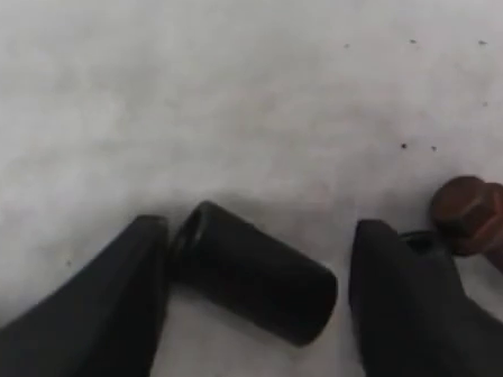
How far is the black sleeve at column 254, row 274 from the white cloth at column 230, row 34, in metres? 0.051 m
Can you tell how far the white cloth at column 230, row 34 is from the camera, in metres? 0.122 m
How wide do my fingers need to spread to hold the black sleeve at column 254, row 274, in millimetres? 17 mm
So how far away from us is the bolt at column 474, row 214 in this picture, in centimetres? 12.2 cm
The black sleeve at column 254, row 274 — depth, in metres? 0.110 m
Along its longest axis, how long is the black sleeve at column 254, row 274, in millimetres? 36 mm
